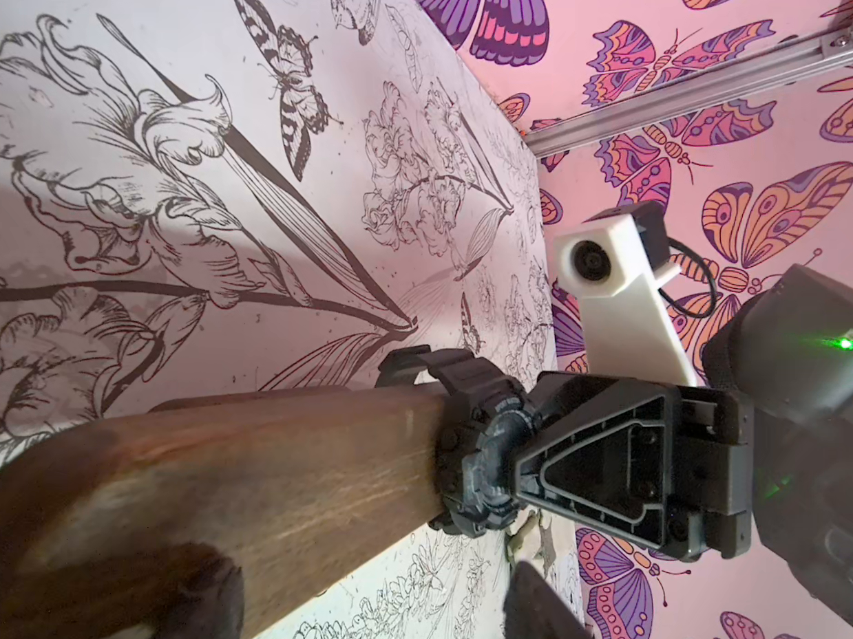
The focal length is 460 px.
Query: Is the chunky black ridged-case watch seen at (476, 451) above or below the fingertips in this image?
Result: In the image, the chunky black ridged-case watch seen at (476, 451) is above the fingertips.
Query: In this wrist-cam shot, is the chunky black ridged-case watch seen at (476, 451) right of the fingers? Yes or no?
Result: Yes
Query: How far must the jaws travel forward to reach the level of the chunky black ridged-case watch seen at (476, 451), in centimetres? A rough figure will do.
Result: 7 centimetres in the pointing direction.
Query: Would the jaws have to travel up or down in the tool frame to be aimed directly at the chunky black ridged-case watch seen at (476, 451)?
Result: Move the gripper down.
